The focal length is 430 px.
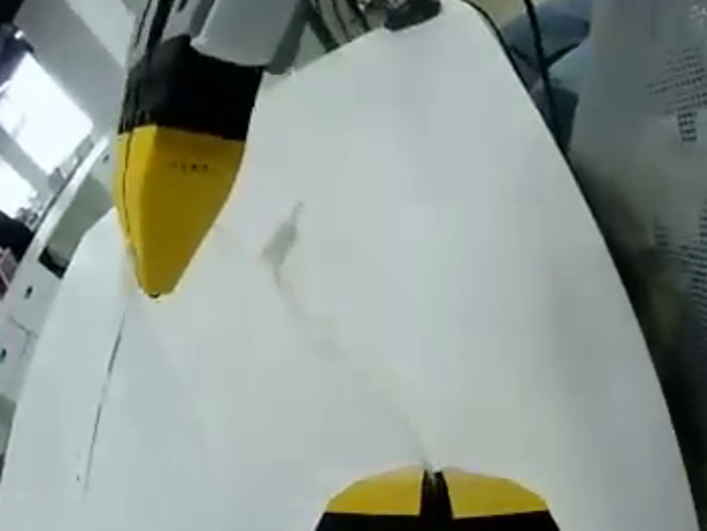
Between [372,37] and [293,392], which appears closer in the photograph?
[293,392]

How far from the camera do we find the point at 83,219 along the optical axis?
104.44 inches

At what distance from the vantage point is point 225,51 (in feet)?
0.28

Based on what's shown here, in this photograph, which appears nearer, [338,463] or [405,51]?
[338,463]

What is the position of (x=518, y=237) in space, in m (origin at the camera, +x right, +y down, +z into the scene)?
(0.108, -0.019, 0.266)

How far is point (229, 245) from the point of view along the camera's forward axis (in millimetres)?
486

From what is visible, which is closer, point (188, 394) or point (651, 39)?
point (651, 39)

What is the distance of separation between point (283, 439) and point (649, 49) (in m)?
0.34

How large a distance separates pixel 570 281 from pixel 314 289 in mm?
202

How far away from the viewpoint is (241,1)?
82 millimetres

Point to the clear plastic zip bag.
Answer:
(356,360)

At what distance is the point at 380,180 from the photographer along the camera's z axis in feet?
1.28

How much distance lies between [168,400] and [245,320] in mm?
122

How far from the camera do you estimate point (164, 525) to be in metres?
0.30

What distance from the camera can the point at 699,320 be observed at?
16.0 cm

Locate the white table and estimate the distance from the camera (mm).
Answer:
[457,188], 327 mm

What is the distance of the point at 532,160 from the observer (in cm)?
29.9

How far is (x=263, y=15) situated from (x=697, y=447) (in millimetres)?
254

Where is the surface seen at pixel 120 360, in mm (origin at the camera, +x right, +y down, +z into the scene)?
(-320, 123, 506)
